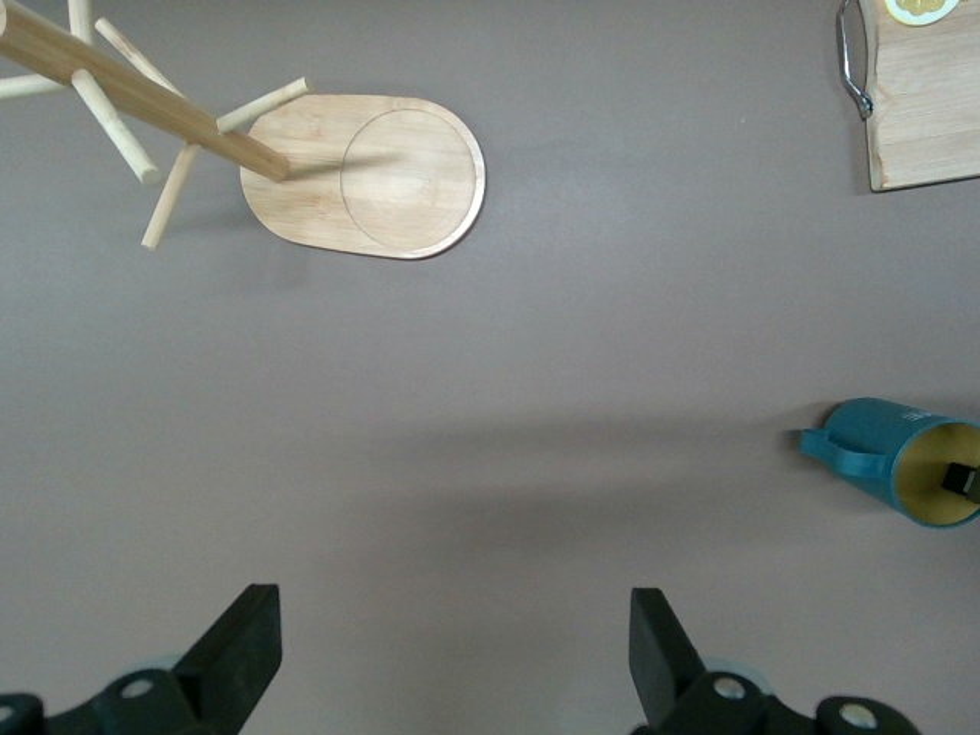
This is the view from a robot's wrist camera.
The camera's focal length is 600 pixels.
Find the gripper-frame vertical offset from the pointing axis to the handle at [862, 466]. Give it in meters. Down: 0.030 m
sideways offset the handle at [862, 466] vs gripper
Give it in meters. Right: 0.283 m
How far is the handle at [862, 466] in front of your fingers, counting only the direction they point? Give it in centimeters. 27.1 cm
